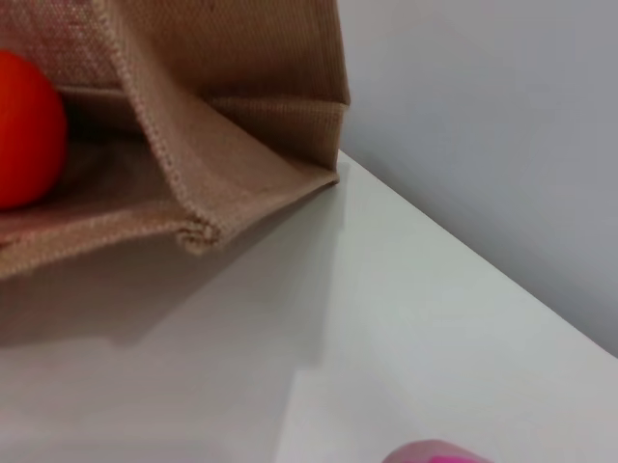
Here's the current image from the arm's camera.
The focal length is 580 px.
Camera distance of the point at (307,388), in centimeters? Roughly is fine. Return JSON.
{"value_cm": 25}

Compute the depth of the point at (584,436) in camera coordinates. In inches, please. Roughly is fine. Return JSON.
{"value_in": 10}

